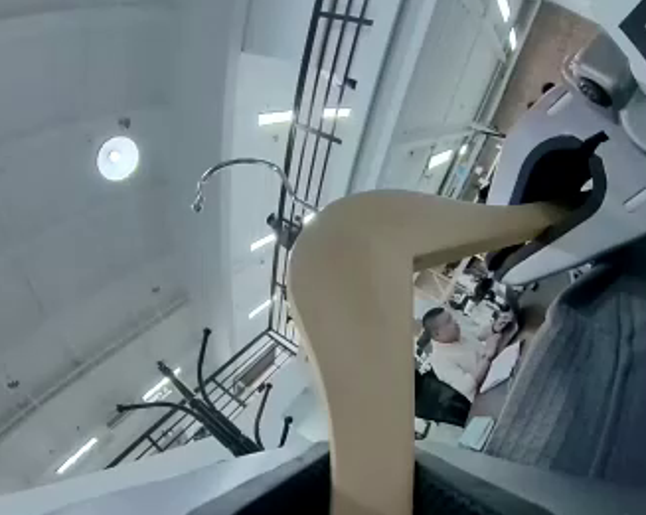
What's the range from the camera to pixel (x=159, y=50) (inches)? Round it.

133

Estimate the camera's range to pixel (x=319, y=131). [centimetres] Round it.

377

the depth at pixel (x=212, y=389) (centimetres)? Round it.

474

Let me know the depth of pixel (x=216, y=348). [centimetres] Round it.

623

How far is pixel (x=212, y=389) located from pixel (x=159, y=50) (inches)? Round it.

205

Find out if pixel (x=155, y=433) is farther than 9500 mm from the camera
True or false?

false

